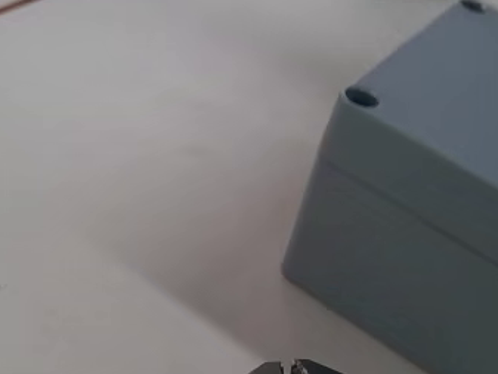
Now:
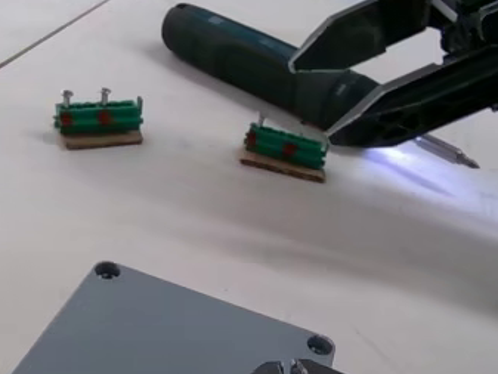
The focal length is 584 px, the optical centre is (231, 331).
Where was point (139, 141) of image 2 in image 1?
out of view
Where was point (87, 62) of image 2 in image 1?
out of view
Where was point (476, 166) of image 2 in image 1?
out of view
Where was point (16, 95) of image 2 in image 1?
out of view
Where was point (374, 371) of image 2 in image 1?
out of view
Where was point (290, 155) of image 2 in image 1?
out of view
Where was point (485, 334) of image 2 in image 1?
out of view
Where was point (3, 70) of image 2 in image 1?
out of view
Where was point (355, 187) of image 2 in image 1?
out of view
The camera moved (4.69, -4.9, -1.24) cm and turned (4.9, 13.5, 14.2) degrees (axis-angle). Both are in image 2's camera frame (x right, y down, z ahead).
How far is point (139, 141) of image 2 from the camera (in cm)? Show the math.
Same point in image 1: out of view, so can't triangulate
Depth ≈ 32.2 cm
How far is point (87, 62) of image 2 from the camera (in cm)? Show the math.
Same point in image 1: out of view, so can't triangulate
Depth ≈ 37.7 cm
